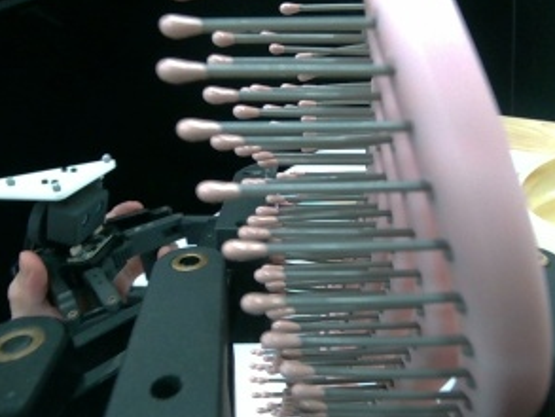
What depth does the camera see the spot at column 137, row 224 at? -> Roughly 13.2in.
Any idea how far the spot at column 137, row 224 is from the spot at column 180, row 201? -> About 36.0in, straight-line.
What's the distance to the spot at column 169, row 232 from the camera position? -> Looks like 13.1in.
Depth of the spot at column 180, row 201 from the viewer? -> It's about 48.5in away.
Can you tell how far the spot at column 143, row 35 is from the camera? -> 40.8in from the camera.
